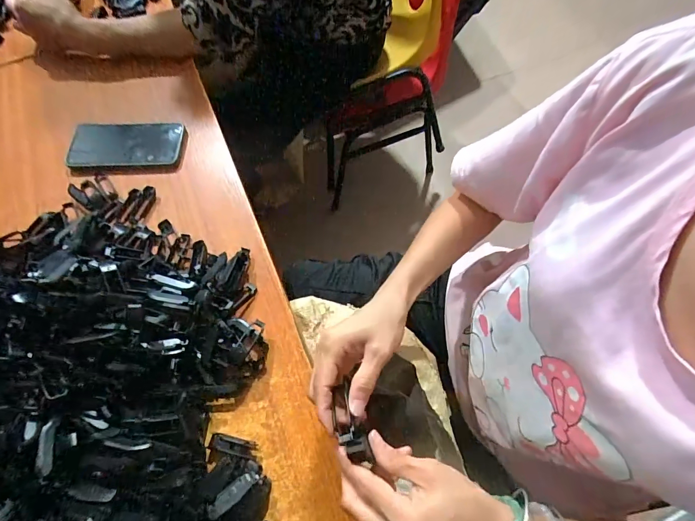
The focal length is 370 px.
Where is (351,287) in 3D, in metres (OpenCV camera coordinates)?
(0.006, 0.042, 0.572)

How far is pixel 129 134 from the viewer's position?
546 mm

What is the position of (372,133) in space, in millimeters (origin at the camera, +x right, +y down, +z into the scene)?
(67, -335, 972)

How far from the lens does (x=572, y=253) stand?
0.232 metres

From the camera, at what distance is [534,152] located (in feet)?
1.021

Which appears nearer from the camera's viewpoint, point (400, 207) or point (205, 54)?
point (205, 54)

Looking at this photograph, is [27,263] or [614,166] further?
[27,263]

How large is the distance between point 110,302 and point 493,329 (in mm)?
386

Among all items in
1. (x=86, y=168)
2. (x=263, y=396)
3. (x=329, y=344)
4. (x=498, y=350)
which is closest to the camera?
(x=329, y=344)

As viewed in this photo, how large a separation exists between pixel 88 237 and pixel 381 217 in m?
0.902

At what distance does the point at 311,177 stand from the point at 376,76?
0.333 metres

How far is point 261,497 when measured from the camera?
0.360m

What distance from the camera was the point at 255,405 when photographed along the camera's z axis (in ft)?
1.324

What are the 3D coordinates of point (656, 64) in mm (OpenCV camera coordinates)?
(173, -109, 205)

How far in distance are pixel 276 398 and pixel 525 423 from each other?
0.249 meters

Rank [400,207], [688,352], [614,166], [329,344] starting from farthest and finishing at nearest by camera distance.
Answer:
1. [400,207]
2. [329,344]
3. [614,166]
4. [688,352]

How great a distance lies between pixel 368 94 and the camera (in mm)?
853

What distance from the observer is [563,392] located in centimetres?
25.5

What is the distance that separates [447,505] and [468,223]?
26.3 cm

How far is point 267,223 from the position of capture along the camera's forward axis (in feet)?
3.851

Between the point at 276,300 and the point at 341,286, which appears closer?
the point at 276,300

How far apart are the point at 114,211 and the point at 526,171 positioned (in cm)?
50.8

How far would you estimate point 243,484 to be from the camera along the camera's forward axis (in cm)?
34.0
